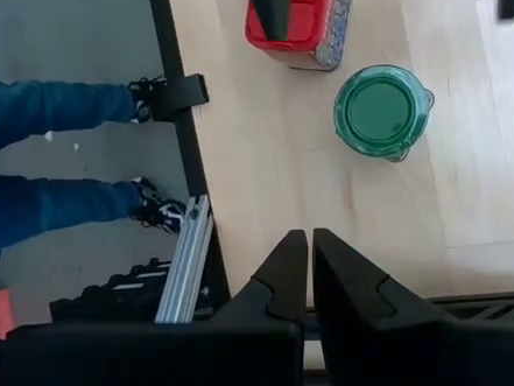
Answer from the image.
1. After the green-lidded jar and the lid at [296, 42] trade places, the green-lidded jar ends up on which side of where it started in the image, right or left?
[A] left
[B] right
[A] left
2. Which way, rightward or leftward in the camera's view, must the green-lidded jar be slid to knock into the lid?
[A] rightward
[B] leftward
[B] leftward
